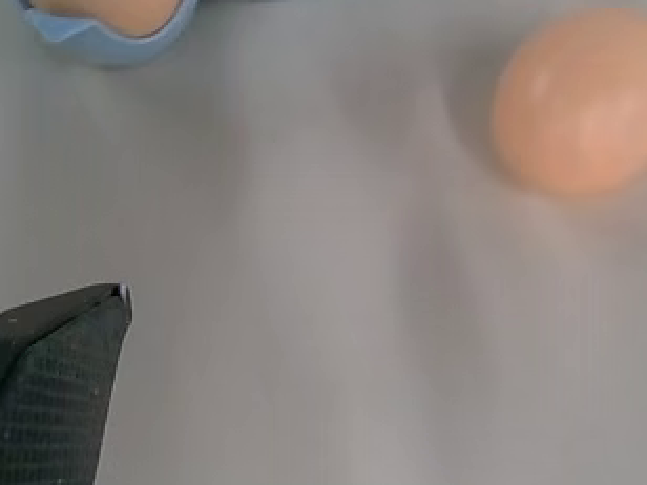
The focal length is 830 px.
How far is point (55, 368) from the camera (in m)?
0.079
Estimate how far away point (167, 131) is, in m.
0.215
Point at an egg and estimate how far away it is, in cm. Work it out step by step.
Position in the image: (593, 91)
Edges: (590, 11), (590, 194)
Size in pixels = 194 - 11 = 183 px
True size ≈ 4.4 cm
Depth = focal length × true size / size in pixels = 830 × 4.4 / 183 = 20.0 cm
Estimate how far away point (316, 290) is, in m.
0.187
